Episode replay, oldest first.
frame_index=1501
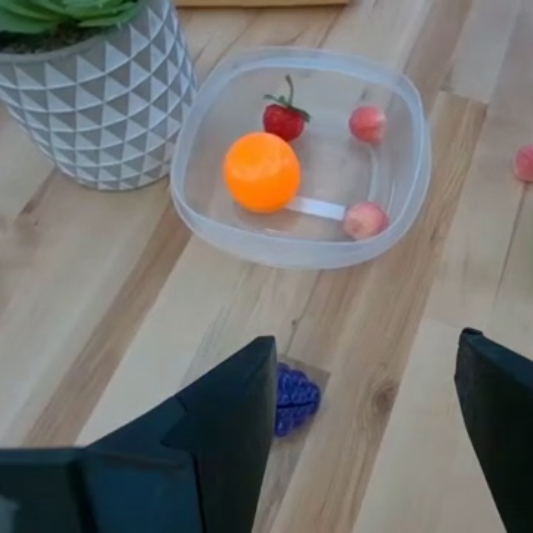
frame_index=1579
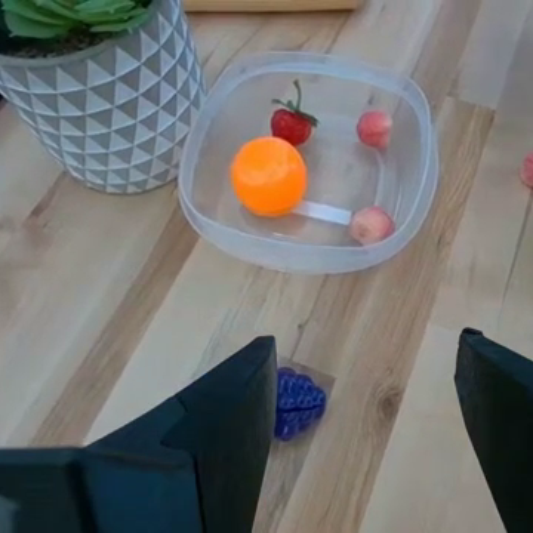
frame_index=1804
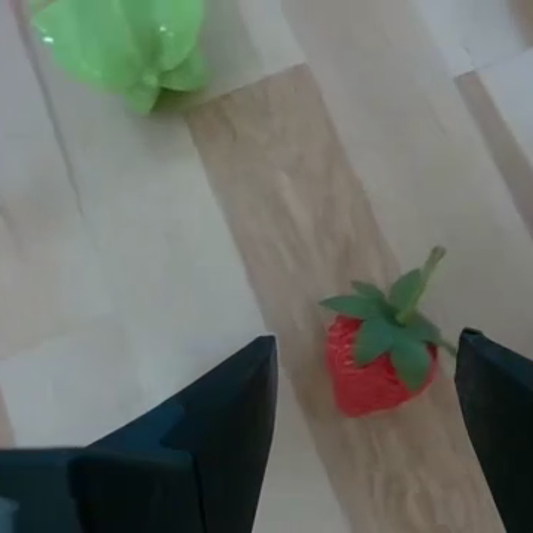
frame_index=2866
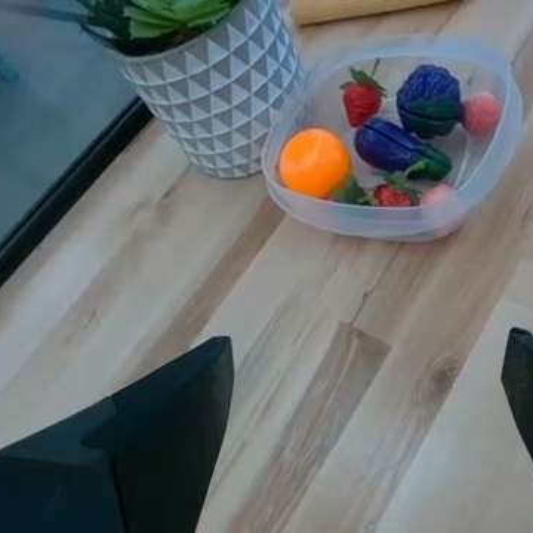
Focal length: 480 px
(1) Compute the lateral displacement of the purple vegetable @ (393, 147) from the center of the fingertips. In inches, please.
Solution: Right 1.6in
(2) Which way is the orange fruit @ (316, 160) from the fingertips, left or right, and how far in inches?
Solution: Left 0.5in
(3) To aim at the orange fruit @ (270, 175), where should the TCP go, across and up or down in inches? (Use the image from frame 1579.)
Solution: Left 1.7in, up 0.2in
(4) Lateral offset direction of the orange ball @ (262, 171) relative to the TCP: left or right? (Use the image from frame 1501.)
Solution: Left
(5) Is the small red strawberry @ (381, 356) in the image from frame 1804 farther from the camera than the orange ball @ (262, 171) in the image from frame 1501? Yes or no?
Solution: No
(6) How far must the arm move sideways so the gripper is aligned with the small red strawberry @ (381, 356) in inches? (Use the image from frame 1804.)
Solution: Right 0.2in
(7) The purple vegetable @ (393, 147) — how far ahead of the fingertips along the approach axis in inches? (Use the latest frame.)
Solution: Approx. 9.9in
